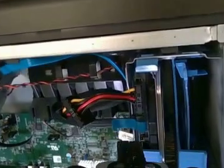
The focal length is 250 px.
Question: Camera distance of the flat silver disk at (154, 109)?
Answer: 19.5 centimetres from the camera.

Question: If I'm looking through this camera, how far away is the spot at (159, 113)?
Answer: The spot at (159, 113) sits about 19.6 centimetres away.

Question: Estimate the distance from the camera to the spot at (154, 14).
Answer: The depth is 15.9 centimetres.

Question: From the viewpoint of this shot, is the spot at (6, 37) under 46 centimetres away?
Answer: Yes.

Question: For this image, determine the depth of the spot at (39, 2).
Answer: Around 17.7 centimetres.

Question: Given the spot at (130, 136) and the spot at (198, 139), return the one closer to the camera.
Answer: The spot at (198, 139) is closest.

Question: Report the depth value at the spot at (212, 22).
Answer: 15.4 centimetres from the camera.

